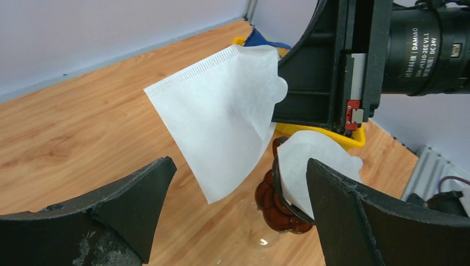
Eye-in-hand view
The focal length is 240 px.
* **TCP lateral offset to the filter seen at 221,111 (meters; positive means right):** -0.013
* **the filter seen at 221,111 offset from the fingertips along pointing direction (meters):** 0.059
